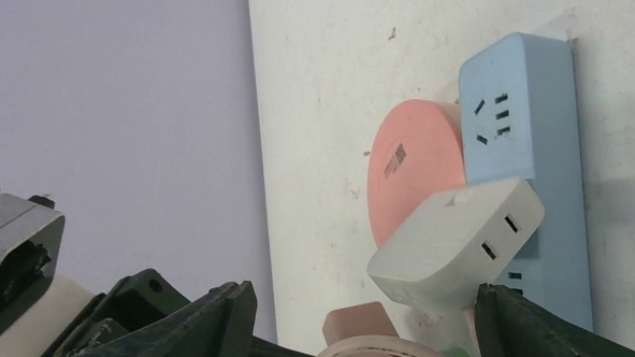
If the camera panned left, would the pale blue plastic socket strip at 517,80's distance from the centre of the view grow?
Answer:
yes
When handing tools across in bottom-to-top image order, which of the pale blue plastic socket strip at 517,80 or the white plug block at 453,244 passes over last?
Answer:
the pale blue plastic socket strip
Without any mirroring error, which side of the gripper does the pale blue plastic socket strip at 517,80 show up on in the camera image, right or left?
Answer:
right
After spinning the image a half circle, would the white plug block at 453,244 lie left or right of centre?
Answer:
left
